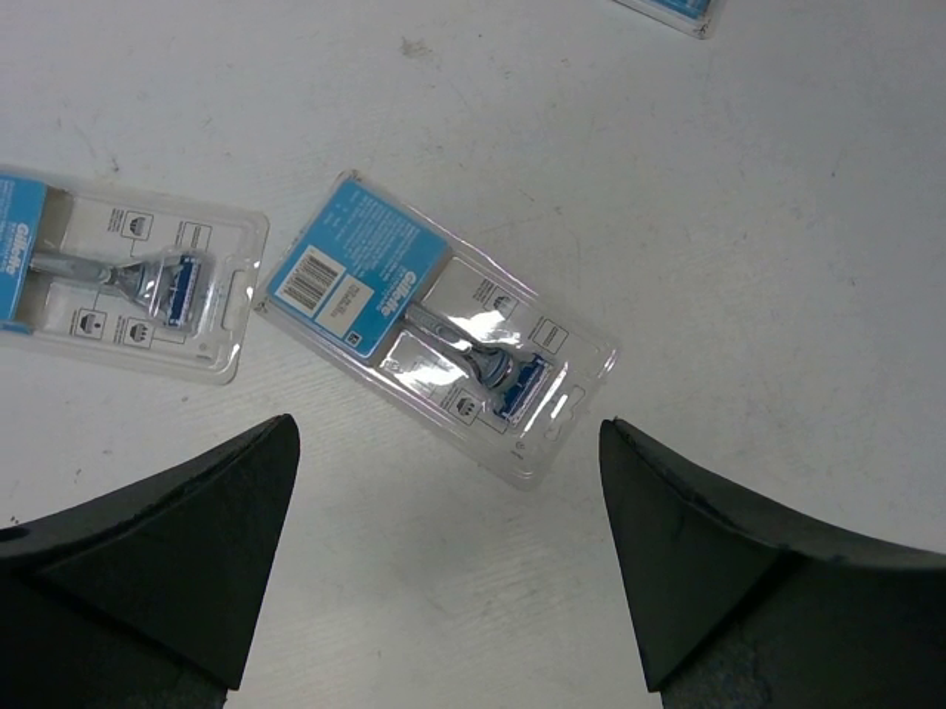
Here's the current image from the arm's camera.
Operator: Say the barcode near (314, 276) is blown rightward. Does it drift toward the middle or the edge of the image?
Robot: the middle
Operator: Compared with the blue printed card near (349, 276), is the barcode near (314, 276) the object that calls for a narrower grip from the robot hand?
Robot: yes
